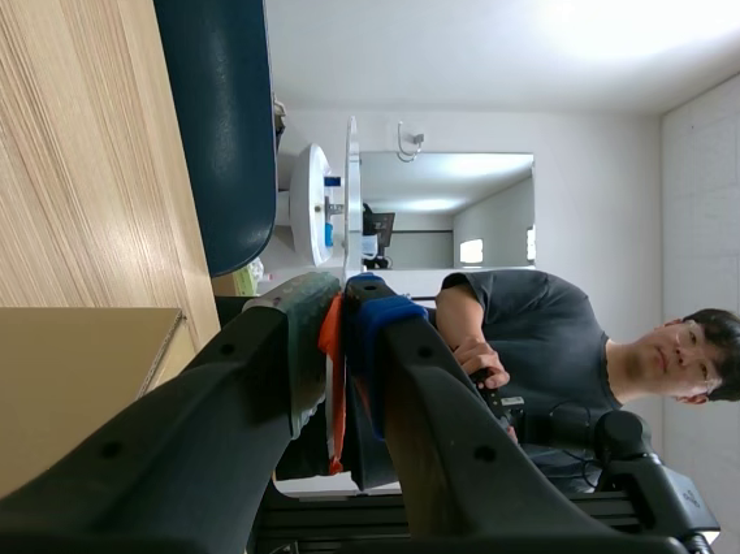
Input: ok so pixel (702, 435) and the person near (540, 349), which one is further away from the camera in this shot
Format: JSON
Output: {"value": "pixel (702, 435)"}
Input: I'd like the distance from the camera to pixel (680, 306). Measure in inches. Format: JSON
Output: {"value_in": 96.1}
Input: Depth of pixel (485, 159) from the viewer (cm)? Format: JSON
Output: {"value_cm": 260.6}
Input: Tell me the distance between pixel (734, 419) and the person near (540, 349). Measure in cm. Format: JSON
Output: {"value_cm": 164.9}
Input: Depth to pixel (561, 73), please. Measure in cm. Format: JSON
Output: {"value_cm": 214.2}
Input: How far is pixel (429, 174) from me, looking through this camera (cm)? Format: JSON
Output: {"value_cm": 277.1}
